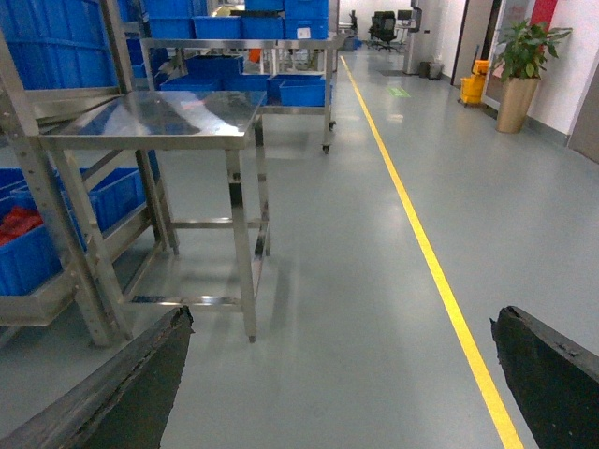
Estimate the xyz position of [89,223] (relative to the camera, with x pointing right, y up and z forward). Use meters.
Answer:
(-0.644, 0.029, 1.123)

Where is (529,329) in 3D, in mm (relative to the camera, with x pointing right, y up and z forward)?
(54, -23, 90)

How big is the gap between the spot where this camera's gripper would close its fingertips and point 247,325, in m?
1.280

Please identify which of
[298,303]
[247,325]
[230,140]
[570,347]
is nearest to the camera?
[570,347]

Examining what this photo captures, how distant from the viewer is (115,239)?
1504 mm

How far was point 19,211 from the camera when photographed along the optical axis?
1.392 m

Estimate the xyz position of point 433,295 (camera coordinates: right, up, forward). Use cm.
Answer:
(55.8, -27.0, 162.1)

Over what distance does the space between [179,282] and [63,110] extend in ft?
2.795

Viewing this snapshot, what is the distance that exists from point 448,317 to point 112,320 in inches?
50.72

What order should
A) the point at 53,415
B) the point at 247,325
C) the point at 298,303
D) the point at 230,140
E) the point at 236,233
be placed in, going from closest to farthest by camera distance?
the point at 53,415 → the point at 230,140 → the point at 236,233 → the point at 247,325 → the point at 298,303

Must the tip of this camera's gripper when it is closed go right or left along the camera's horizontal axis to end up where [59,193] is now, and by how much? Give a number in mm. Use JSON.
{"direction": "left", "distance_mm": 702}

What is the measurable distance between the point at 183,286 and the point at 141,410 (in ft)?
5.519

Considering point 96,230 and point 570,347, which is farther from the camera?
point 96,230

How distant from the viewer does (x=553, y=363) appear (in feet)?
0.263

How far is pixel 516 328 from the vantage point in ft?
0.303

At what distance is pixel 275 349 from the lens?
1.355m

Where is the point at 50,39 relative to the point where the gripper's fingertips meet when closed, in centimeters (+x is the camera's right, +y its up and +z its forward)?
(-79.7, 62.3, 106.1)

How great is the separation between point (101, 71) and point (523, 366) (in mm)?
1708

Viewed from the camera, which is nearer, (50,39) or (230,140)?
(230,140)

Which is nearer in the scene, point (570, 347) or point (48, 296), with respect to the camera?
point (570, 347)

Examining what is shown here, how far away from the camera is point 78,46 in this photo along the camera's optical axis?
128.6 centimetres

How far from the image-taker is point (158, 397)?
82 mm

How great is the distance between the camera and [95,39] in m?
1.392

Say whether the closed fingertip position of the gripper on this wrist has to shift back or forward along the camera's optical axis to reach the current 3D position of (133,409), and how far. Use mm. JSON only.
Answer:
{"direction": "back", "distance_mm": 29}

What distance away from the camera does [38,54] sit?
1.161 metres

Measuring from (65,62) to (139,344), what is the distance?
4.924 feet

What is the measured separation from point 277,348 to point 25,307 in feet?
2.565
